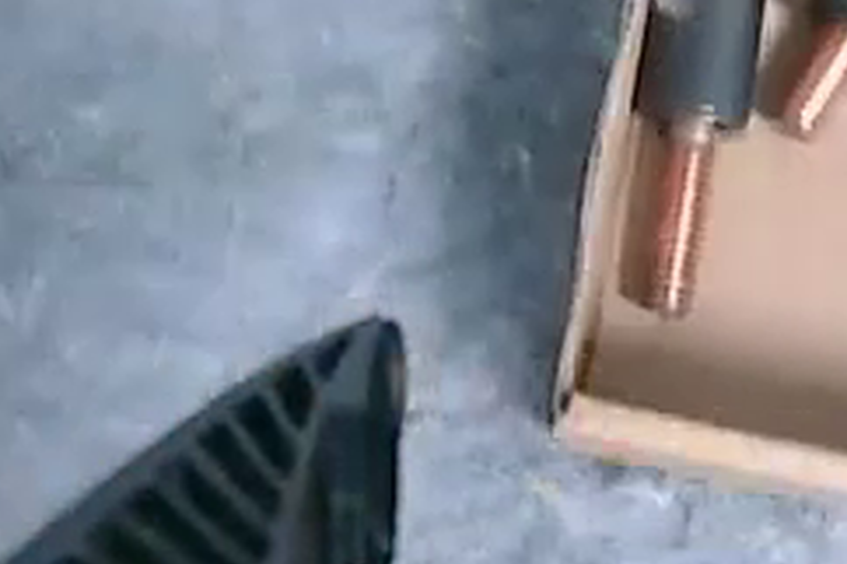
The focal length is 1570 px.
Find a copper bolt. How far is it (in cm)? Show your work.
Location: (687, 145)
Edge pixels: (663, 317), (692, 119)
Apparent span = sqrt((692 - 663)^2 + (317 - 119)^2) = 200 px
True span ≈ 3.3 cm
Distance = focal length * true span / apparent span = 1570 * 3.3 / 200 = 25.9 cm
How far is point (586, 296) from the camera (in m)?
0.232
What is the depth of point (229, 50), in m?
0.281
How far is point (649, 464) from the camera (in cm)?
25.3
